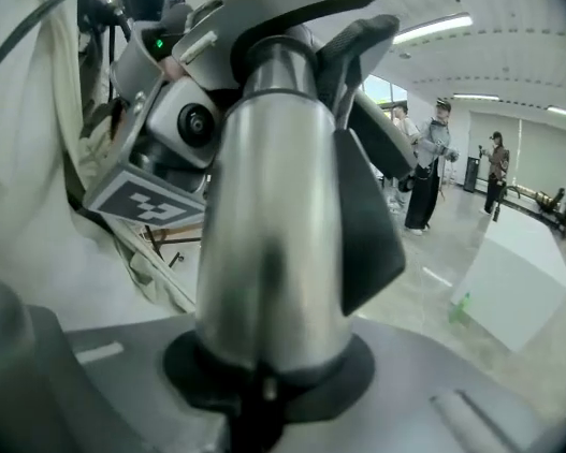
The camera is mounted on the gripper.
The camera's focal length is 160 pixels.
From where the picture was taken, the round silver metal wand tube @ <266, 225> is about 2.0 inches away.
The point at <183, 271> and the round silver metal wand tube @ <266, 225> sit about 69.1 inches from each other.
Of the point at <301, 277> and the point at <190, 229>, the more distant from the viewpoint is the point at <190, 229>.
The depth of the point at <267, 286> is 2.0 inches.
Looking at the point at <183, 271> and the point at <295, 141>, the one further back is the point at <183, 271>.
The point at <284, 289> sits 1.9 inches from the camera.
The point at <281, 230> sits 2.0 inches from the camera.
